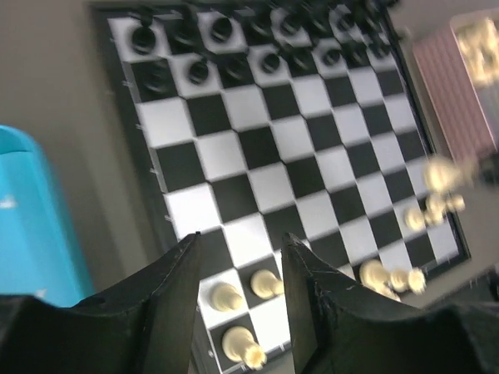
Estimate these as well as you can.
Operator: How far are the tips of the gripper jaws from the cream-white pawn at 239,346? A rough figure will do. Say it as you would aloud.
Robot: five inches
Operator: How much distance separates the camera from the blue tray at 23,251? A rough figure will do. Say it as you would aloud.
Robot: nine inches
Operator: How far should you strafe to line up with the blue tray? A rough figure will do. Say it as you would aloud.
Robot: six inches to the left
